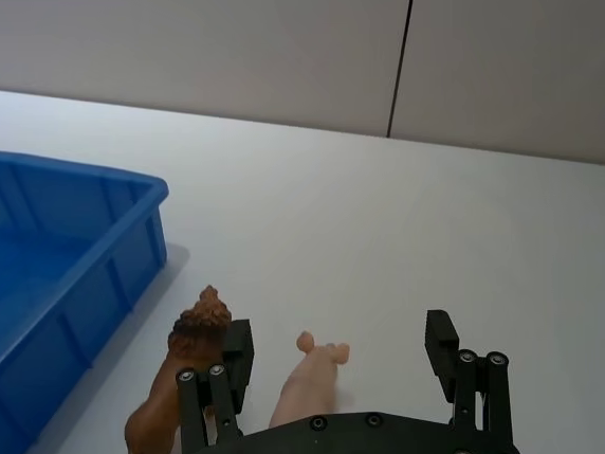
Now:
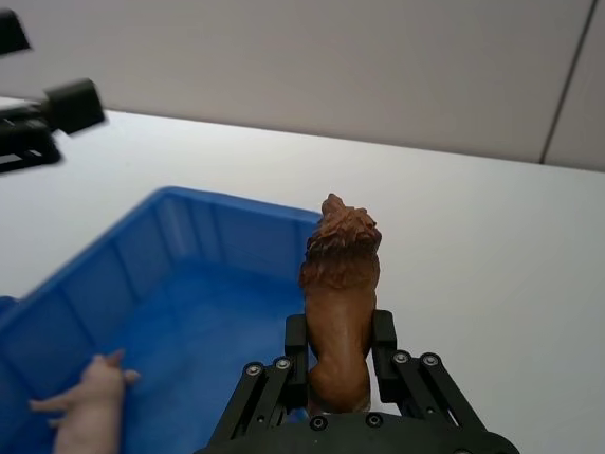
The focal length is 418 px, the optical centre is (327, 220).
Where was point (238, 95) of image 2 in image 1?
[88, 69]
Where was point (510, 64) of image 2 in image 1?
[347, 41]
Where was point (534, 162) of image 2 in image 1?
[381, 136]
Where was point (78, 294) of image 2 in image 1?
out of view
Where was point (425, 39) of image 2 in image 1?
[268, 15]
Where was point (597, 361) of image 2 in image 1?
[392, 299]
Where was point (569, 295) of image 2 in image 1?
[382, 247]
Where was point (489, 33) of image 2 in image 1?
[325, 10]
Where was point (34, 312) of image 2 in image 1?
out of view
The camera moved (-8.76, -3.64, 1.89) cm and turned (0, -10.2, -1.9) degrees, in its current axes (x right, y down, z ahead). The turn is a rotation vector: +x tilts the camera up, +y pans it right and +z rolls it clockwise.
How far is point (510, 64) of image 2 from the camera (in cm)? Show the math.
Match in image 1: (347, 41)
Lens distortion: small
With the camera's turn undone = (347, 41) rotated by (0, 10.2, 1.9) degrees = (429, 38)
Disparity in x = 429 - 510 = -81 px
Pixels from centre = 429 - 327 = 102 px
Depth = (focal length * move right - pixels from centre * move ahead) / disparity = (418 * (-8.76) - 102 * 1.89) / (-81) = (-3661.68 - 192.78) / (-81) = -3854.46 / (-81) = 47.6 cm
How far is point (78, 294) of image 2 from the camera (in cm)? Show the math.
Match in image 1: out of view, so can't triangulate
Depth by eye ≈ 27.9 cm
